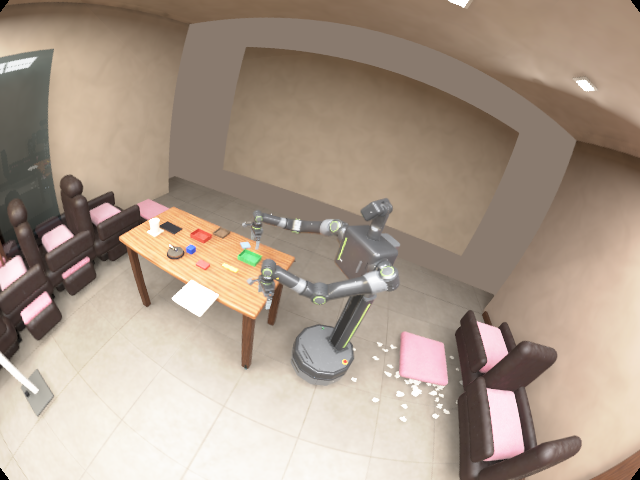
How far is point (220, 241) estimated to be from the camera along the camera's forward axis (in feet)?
5.728

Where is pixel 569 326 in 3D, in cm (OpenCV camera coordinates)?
(262.2, 90.9, 135.8)

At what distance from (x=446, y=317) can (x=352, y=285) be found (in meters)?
2.581

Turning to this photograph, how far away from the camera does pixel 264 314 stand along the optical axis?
7.444 feet

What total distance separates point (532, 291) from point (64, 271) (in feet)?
17.842

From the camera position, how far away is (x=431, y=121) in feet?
12.489

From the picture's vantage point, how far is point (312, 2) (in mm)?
1531

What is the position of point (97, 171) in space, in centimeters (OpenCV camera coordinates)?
(-304.4, -93.7, 211.9)

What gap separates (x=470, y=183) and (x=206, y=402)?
5373mm

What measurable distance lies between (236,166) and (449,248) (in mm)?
5384

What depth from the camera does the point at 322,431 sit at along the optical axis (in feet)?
4.585

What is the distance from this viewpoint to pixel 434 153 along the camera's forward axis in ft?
13.357

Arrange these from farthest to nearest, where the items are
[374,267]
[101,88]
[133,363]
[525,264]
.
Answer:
[525,264] > [101,88] > [133,363] > [374,267]

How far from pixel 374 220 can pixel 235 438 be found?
1.743 m

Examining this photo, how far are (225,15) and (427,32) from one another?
2.607 meters

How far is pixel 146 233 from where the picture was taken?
5.064ft

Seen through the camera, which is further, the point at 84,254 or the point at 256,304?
the point at 84,254

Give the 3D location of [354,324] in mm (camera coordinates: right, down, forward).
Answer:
(249, 610, 1622)

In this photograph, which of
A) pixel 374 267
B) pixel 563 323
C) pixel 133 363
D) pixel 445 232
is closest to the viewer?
pixel 374 267

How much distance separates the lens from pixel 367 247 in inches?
45.75

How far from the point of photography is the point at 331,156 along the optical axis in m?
4.673

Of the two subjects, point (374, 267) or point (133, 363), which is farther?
point (133, 363)

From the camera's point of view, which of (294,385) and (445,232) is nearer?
(294,385)
